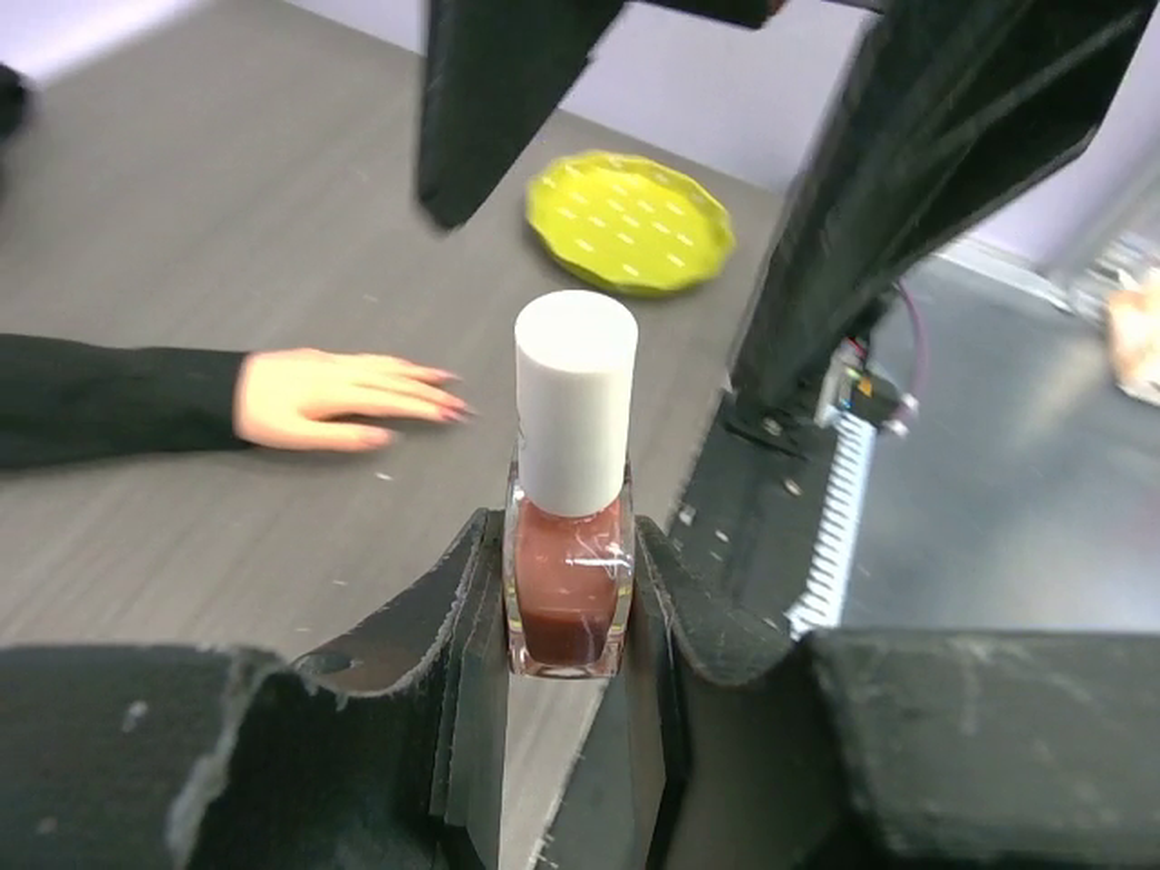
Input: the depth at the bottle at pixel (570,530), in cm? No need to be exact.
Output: 11 cm.
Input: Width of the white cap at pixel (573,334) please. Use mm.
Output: 15 mm.
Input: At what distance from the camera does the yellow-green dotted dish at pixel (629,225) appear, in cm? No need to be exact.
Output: 68 cm.
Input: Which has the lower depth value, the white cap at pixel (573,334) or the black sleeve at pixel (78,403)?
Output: The white cap.
